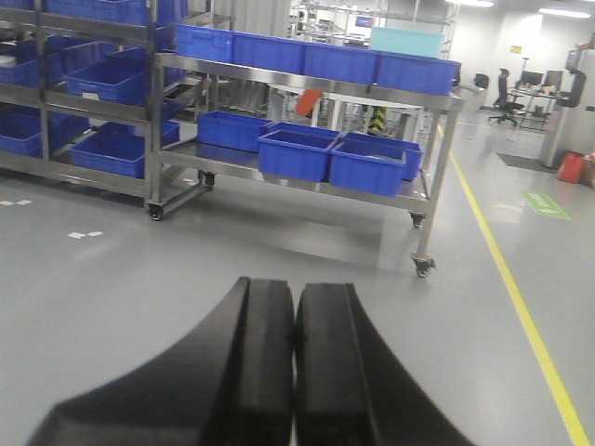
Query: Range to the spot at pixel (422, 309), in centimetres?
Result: The z-distance from the camera to the spot at pixel (422, 309) is 196.1 cm.
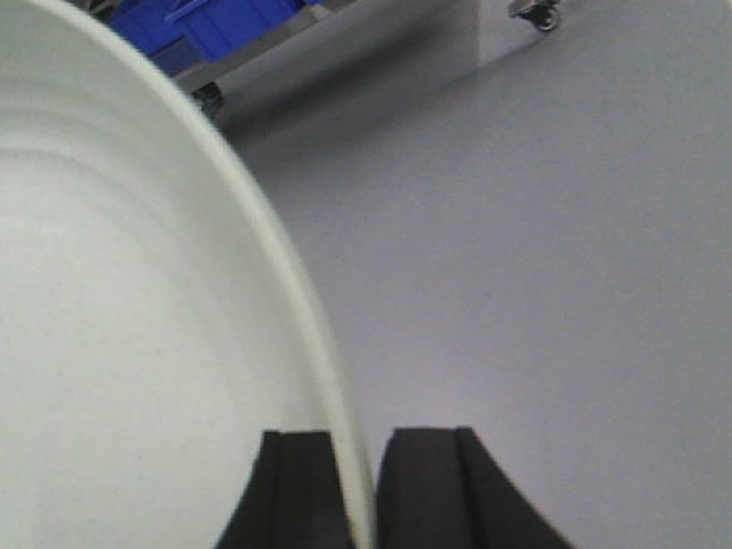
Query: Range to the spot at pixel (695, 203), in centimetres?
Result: The z-distance from the camera to the spot at pixel (695, 203) is 143.7 cm.
